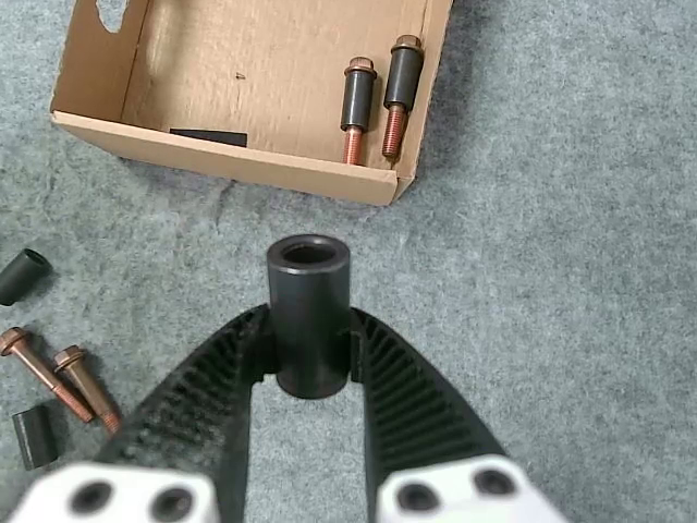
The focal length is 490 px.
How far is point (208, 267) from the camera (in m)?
0.316
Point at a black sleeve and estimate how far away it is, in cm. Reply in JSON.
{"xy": [310, 278], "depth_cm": 11.7}
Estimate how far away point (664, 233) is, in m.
0.309
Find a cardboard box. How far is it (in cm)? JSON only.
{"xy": [219, 162], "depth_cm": 27.7}
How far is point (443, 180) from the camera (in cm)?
31.7
